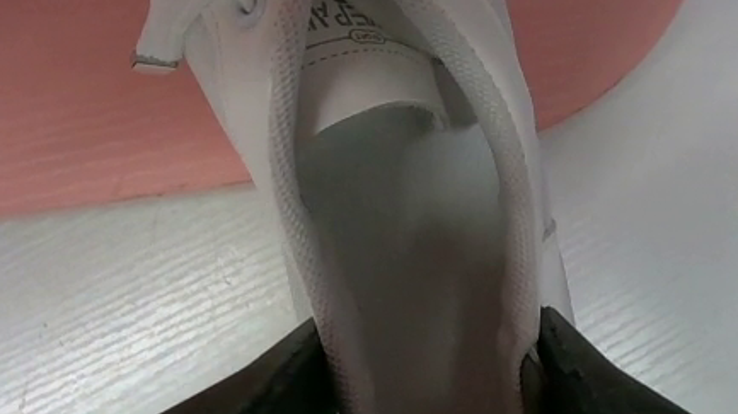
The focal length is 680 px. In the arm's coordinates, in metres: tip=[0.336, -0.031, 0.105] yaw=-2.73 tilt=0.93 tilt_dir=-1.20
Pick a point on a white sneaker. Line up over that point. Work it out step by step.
White sneaker: pixel (367, 94)
Where the gripper would land: (436, 326)
Gap right in the image ≈ -0.013 m
Gap up in the image ≈ 0.044 m
Image right, in the arm's axes = (cos(yaw), sin(yaw)) = (cos(-2.73), sin(-2.73)) = (-0.916, -0.400)
Image up, in the arm's axes = (-sin(yaw), cos(yaw)) = (0.400, -0.916)
Move = gap right * image right + gap up * image up = -0.013 * (-0.916, -0.400) + 0.044 * (0.400, -0.916) = (0.030, -0.035) m
New position = tip + move = (0.336, -0.031) + (0.030, -0.035) = (0.366, -0.066) m
Distance to move = sqrt(0.030^2 + (-0.035)^2) = 0.046 m
Lined up already (within 0.02 m)? 0.046 >= 0.02, so no
